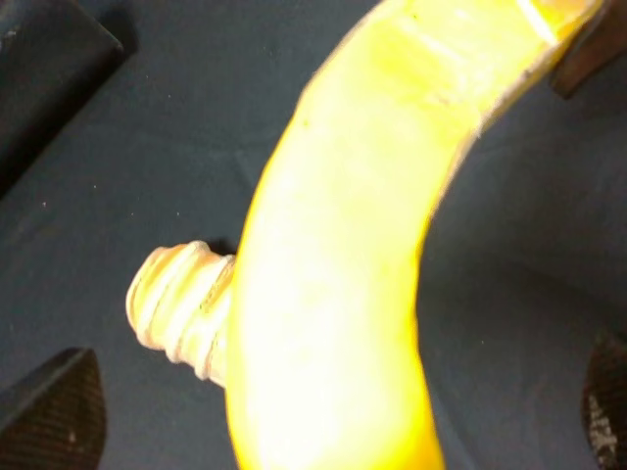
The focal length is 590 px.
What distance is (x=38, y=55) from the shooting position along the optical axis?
318mm

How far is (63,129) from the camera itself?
0.362 metres

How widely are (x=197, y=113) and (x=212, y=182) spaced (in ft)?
0.142

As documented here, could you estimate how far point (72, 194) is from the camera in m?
0.354

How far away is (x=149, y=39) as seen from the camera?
0.362 meters

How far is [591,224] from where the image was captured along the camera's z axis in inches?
11.25

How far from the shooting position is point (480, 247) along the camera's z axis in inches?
11.47

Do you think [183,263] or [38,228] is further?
[38,228]

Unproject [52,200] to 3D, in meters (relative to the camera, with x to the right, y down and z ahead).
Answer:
(-0.155, -0.019, 0.357)

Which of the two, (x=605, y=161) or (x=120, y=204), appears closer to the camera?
(x=605, y=161)

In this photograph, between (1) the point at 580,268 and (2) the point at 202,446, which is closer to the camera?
(1) the point at 580,268

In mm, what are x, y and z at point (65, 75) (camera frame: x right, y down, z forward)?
(-139, -87, 337)

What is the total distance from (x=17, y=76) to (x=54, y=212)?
0.081m

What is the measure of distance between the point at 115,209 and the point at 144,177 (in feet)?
0.083

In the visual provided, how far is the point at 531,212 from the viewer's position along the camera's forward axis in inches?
11.41

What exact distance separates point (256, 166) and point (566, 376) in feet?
0.612

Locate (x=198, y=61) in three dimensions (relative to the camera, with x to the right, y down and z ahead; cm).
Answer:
(-6.7, -10.0, 35.0)

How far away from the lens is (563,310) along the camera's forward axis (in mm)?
278

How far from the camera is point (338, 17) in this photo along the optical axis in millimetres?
337

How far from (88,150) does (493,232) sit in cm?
23.5

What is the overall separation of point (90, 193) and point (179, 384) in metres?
0.123
